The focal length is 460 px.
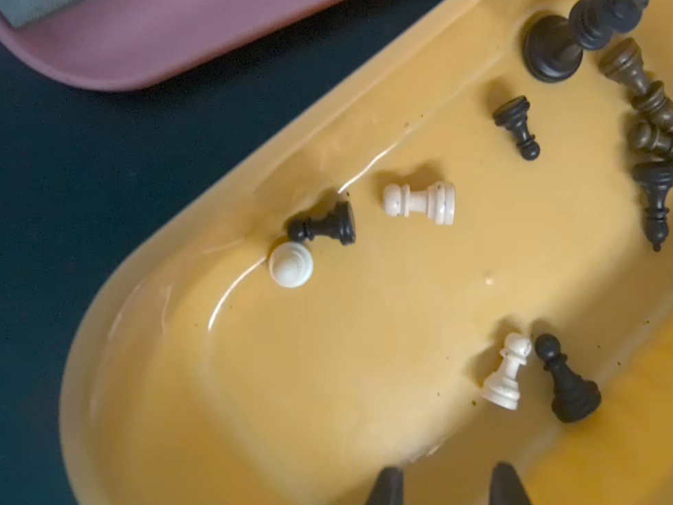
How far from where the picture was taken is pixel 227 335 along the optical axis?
0.184 m

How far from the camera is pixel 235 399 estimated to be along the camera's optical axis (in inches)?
7.28

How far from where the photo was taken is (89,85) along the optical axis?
0.171 meters

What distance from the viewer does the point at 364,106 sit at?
0.423 feet

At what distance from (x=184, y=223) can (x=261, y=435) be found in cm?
9.5

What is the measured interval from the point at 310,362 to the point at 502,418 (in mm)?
82

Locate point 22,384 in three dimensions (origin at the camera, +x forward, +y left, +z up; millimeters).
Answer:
(190, 103, -42)

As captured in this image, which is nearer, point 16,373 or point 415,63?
point 415,63

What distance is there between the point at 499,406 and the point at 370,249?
0.268 ft

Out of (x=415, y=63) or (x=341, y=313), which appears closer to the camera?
(x=415, y=63)

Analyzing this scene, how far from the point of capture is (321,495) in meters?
0.187

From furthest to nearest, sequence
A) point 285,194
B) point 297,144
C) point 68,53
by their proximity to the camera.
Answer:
point 68,53 > point 285,194 > point 297,144

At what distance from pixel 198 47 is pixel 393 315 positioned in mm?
113

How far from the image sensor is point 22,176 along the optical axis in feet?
0.613

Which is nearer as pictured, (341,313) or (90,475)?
(90,475)

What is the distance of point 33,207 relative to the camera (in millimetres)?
187

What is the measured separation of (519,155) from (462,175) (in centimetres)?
2.6

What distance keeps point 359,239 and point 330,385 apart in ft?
0.177

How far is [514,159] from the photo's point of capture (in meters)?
0.181

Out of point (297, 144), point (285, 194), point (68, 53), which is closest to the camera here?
point (297, 144)

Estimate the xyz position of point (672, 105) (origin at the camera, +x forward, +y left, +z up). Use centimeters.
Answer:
(17.0, -14.3, 6.0)

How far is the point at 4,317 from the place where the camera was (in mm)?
189

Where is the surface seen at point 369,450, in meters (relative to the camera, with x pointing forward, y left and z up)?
(0.187, -0.015, -0.073)
